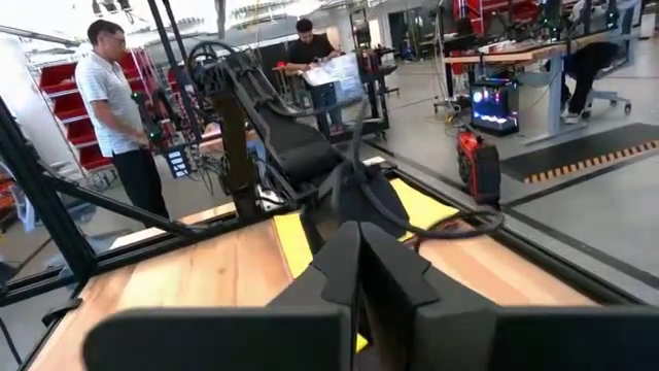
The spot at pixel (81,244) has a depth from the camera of 0.70 metres.
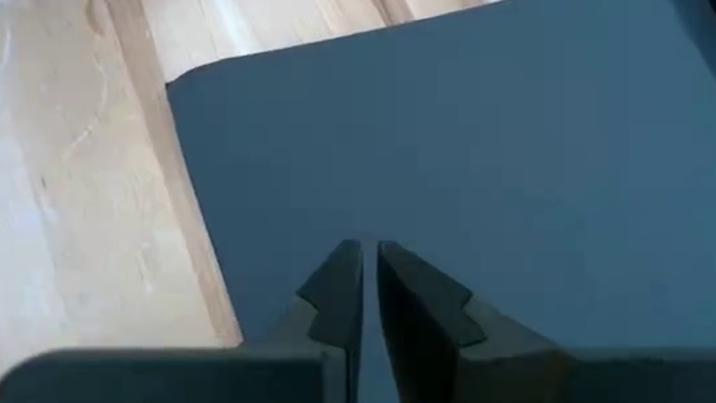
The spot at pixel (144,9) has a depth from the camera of 0.17 metres.
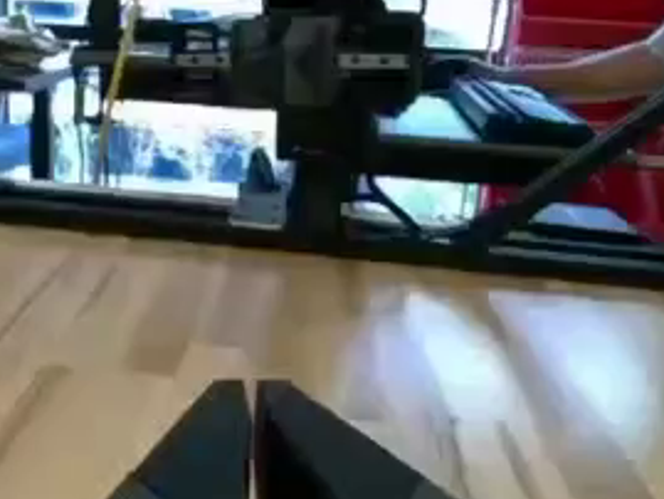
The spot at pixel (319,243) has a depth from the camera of 0.75 metres.
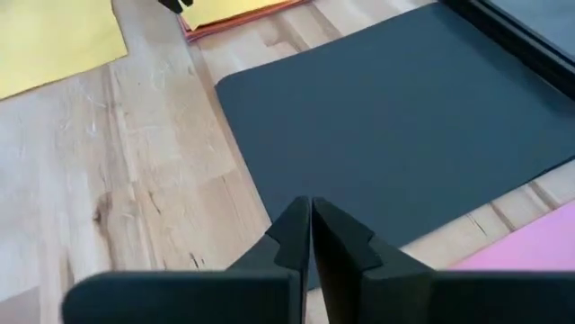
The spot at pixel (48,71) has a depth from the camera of 0.35 metres.
